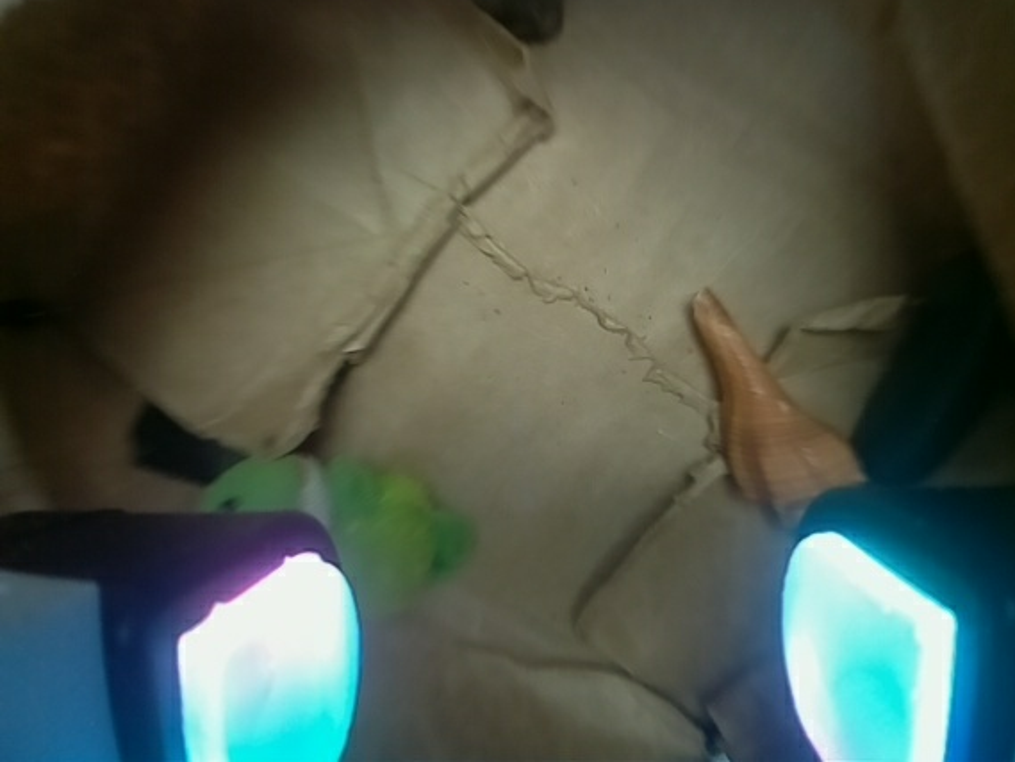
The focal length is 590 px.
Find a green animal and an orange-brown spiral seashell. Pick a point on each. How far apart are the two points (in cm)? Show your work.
Green animal: at (384, 518), depth: about 15.3 cm
Orange-brown spiral seashell: at (759, 414), depth: about 16.3 cm
Offset in the image plane: about 10.5 cm
Depth offset = 16.3 - 15.3 = 1.0 cm
Straight-line distance = sqrt(offset in the image plane^2 + depth offset^2) = sqrt(10.5^2 + 1.0^2) = 10.5 cm
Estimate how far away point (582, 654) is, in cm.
18.7
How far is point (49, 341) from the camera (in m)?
0.169
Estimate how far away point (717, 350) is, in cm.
16.7
